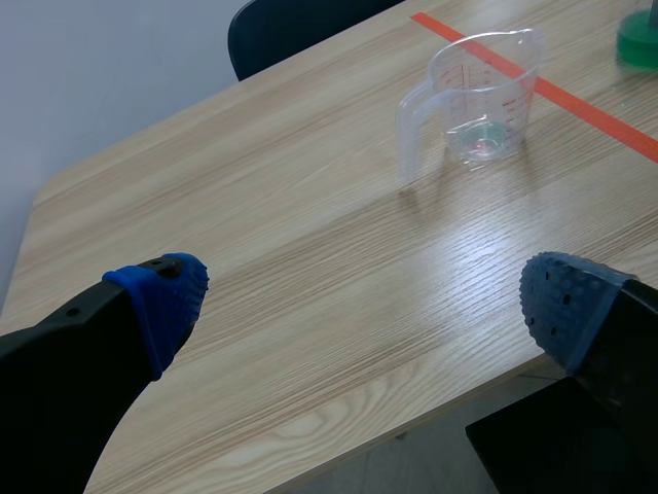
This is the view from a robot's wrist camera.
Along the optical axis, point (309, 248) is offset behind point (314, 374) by 8 cm.
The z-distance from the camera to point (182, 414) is 32 cm.
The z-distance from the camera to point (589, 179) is 34 cm.
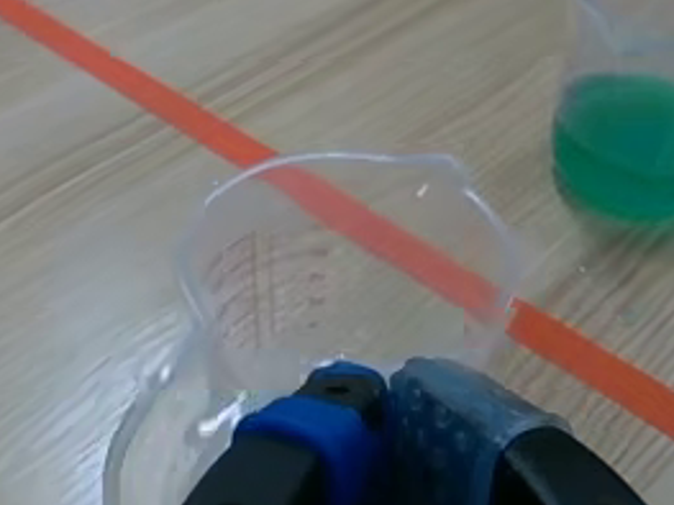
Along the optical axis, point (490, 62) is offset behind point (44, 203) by 9 cm.
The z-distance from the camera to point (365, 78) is 50 cm.
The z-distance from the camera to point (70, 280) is 39 cm.
